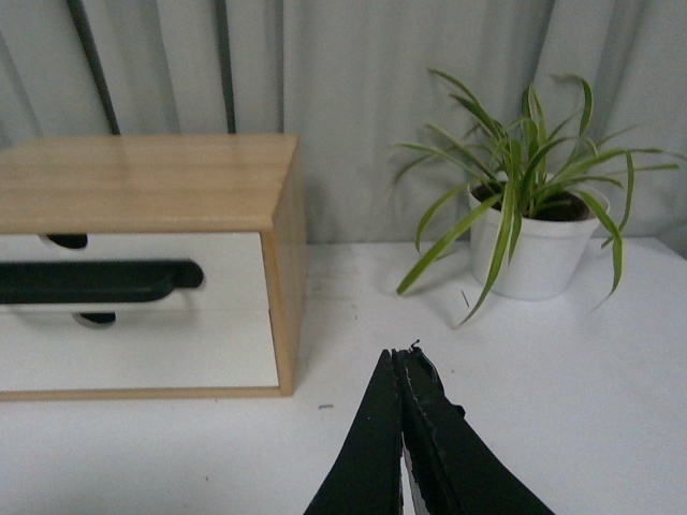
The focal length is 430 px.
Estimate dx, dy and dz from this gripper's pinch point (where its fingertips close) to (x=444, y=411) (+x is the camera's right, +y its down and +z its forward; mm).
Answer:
(10, 4, -24)

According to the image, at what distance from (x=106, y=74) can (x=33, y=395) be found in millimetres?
391

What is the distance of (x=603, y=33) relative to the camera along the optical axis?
0.53 metres

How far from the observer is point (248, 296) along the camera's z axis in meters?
0.37

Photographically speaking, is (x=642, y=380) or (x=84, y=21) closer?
(x=642, y=380)

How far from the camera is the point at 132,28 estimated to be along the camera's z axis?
521 mm

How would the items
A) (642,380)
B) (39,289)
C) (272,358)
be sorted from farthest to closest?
(642,380), (272,358), (39,289)

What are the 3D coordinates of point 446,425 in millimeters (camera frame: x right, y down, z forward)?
(18, 28, 73)

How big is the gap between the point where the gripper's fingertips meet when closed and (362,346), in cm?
42.3

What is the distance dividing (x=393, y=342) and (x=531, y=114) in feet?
1.20

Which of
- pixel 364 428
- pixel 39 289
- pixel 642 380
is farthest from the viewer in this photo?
pixel 642 380

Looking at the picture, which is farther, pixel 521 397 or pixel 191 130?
pixel 191 130

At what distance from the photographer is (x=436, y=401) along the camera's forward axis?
0.08 metres

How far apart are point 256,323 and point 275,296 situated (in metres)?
0.04

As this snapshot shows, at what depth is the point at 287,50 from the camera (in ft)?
1.75

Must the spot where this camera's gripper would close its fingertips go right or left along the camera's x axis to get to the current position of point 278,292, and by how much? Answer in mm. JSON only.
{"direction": "left", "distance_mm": 64}

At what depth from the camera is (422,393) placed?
0.269 ft

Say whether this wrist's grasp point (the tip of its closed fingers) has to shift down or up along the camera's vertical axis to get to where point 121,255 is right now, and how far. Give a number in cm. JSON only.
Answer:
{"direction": "up", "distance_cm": 2.8}

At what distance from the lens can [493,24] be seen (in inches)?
21.25

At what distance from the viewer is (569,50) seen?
21.38 inches

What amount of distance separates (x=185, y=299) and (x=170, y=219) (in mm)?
77

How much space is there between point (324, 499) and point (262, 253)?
0.30m

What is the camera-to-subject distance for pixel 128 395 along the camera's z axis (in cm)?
44.1

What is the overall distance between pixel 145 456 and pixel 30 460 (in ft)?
0.34

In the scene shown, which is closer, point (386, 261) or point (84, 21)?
point (84, 21)

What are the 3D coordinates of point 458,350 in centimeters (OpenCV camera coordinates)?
(13.7, 10.5, 50.9)

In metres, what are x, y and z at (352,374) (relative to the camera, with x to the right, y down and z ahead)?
(0.010, 0.125, 0.476)
